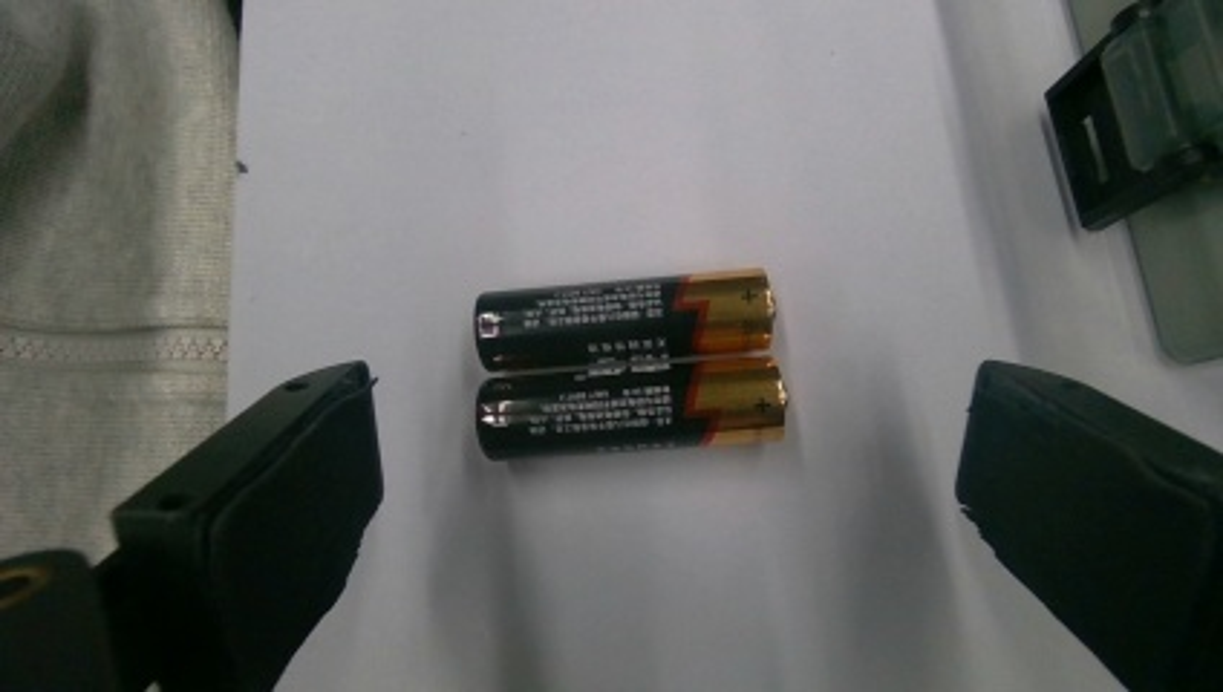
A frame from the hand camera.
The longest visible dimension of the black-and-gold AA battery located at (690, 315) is 4.9 centimeters.
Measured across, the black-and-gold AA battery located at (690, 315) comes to 1.3 centimeters.
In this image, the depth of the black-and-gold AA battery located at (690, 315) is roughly 10.1 centimeters.
